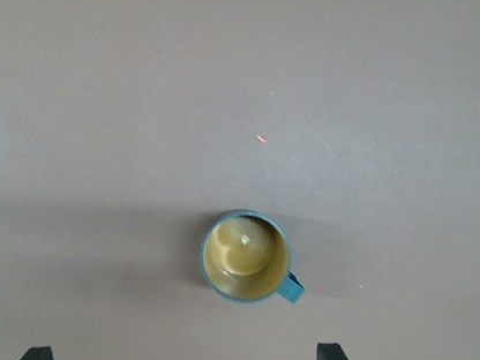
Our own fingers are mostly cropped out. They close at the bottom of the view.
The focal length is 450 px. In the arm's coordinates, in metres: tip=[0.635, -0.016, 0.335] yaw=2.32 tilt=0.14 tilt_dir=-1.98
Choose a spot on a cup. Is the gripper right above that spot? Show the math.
Cup: at (244, 254)
Going straight down, the gripper lands at: (219, 246)
Error right in the image ≈ 0.026 m
Error up in the image ≈ -0.008 m
Image right, in the arm's axes = (cos(yaw), sin(yaw)) = (cos(2.32), sin(2.32)) = (-0.681, 0.732)
Image up, in the arm's axes = (-sin(yaw), cos(yaw)) = (-0.732, -0.681)
Move = error right * image right + error up * image up = 0.026 * (-0.681, 0.732) + (-0.008) * (-0.732, -0.681) = (-0.012, 0.024) m
Goal = tip + move = (0.635, -0.016) + (-0.012, 0.024) = (0.623, 0.008) m
Distance to move = sqrt((-0.012)^2 + 0.024^2) = 0.027 m
Lined up (within 0.02 m)? 0.027 >= 0.02, so no
